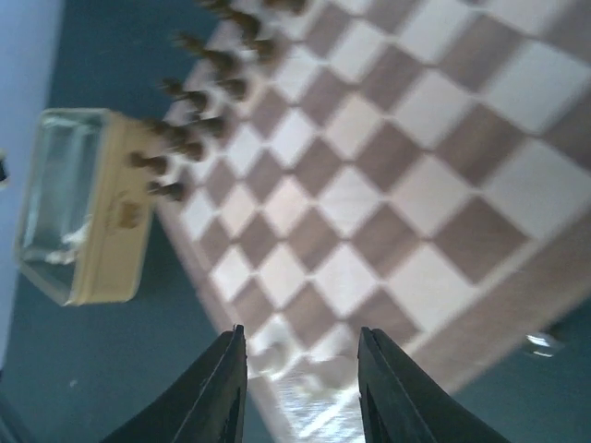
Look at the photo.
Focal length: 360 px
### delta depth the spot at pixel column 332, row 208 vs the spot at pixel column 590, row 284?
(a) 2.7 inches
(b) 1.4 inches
(a)

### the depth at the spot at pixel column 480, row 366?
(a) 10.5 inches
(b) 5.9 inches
(b)

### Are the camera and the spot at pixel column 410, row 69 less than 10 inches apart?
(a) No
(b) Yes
(b)

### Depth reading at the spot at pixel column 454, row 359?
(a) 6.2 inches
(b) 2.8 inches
(a)

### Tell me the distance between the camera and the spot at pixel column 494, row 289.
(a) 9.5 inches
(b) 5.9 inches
(b)

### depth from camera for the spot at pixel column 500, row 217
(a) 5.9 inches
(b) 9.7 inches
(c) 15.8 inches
(a)

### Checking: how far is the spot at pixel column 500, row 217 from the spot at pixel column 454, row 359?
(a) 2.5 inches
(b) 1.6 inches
(a)

